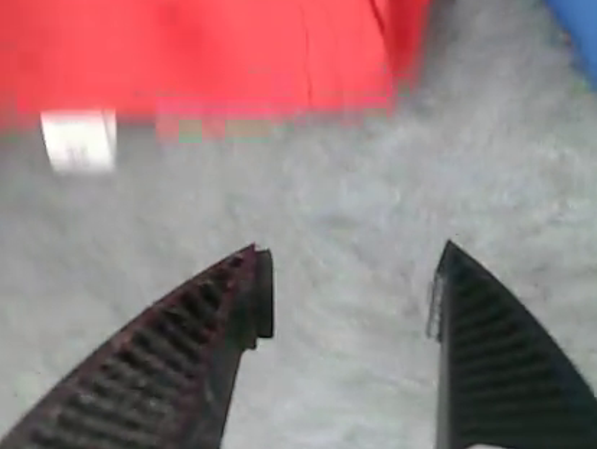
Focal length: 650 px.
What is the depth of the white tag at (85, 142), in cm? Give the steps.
Actual span: about 1.8 cm
Edge pixels: (45, 142), (116, 142)
Apparent span = 116 - 45 = 71 px
Distance = focal length * actual span / apparent span = 650 * 1.8 / 71 = 16.5 cm
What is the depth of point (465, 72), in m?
0.156
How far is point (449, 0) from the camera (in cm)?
14.9
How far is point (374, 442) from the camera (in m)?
0.207
